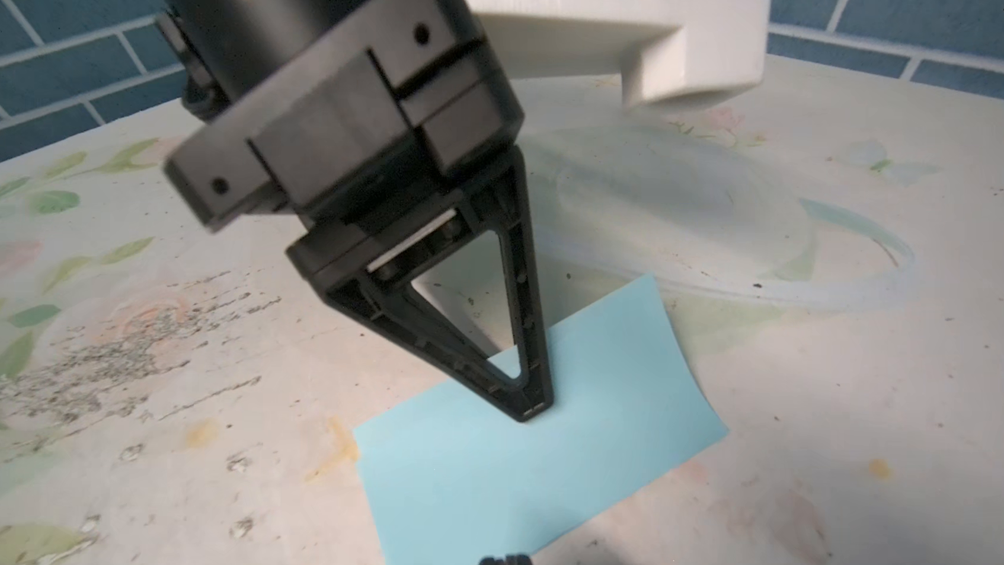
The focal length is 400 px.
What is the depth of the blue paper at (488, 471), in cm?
14.2
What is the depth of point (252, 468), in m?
0.149
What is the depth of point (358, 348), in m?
0.180
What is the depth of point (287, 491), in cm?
14.3
